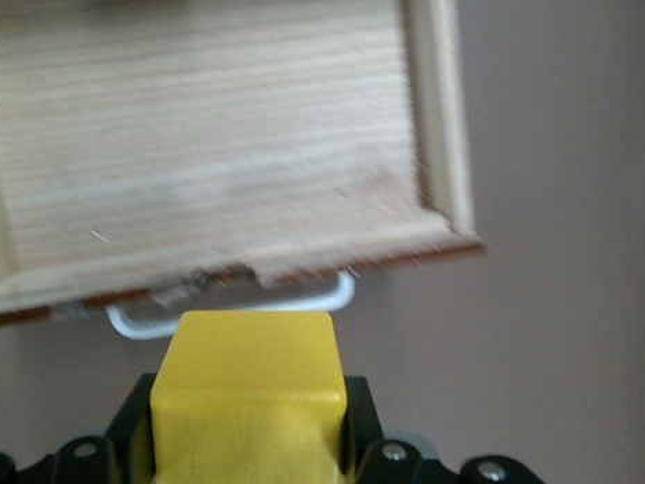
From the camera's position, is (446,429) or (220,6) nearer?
(220,6)

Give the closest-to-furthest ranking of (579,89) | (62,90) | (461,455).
1. (62,90)
2. (579,89)
3. (461,455)

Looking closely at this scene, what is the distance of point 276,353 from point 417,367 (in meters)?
0.399

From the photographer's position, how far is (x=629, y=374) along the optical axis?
21.67 inches

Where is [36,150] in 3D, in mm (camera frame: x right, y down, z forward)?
(-197, -63, 353)

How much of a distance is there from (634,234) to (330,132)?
0.345m

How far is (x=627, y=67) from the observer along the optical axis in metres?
0.512

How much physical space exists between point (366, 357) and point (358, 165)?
0.217m

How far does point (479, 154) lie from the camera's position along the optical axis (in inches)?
19.95

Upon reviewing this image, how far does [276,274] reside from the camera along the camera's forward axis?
1.061 feet

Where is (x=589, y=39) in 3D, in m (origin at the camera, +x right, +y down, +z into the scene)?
(0.251, -0.191, 0.504)

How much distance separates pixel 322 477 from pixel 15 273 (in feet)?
1.015

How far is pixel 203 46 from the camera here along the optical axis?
13.81 inches

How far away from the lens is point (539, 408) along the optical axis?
545mm

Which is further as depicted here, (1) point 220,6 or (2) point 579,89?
(2) point 579,89

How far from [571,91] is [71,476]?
0.528 m

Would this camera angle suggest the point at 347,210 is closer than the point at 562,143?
Yes

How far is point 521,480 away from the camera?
108 mm

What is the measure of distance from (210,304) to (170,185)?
0.113 metres

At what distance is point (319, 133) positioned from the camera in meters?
0.371

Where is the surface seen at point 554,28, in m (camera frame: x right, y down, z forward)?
(0.217, -0.200, 0.500)

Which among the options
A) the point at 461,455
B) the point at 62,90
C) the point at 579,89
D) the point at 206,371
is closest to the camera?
the point at 206,371

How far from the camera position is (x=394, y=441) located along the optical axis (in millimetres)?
122
